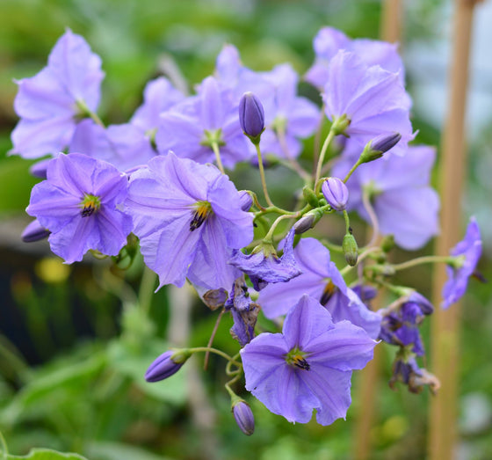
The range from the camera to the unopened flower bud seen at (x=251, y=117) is 29.7 centimetres.
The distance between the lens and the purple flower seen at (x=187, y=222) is 29.6 centimetres.
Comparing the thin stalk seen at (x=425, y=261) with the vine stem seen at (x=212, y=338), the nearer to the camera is the vine stem.
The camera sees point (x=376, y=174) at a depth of 37.9 centimetres.
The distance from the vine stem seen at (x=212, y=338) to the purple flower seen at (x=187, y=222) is 3.9 centimetres.
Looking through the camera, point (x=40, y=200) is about 28.8 centimetres away.
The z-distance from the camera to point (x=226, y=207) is 28.1 centimetres.
